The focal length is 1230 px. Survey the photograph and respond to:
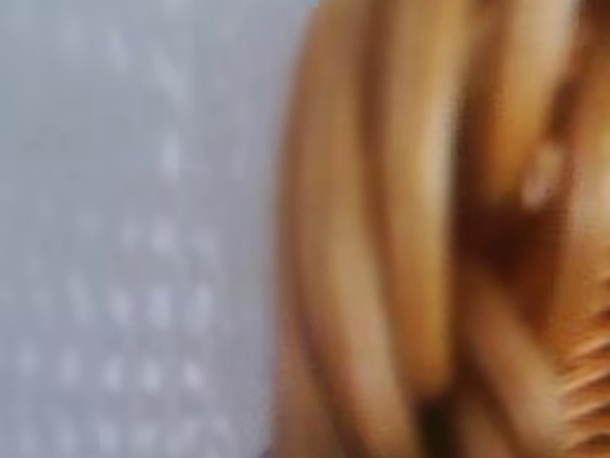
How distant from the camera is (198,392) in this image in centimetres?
16.7

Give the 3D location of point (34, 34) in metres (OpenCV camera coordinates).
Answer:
(-0.030, -0.022, 0.142)

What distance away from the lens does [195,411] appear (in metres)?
0.169

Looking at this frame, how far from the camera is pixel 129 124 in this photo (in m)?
0.149

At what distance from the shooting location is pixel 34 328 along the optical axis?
158 millimetres

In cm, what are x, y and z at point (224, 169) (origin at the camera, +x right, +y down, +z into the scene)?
(-1.0, -0.7, 15.4)

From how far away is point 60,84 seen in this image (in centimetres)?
14.5

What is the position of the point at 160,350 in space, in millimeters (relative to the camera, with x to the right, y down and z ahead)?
(-19, 16, 163)

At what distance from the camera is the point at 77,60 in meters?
0.144

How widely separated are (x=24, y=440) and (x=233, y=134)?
50 millimetres

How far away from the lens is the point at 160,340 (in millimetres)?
163

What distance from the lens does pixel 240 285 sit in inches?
6.36

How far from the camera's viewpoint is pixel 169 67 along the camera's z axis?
0.147 metres
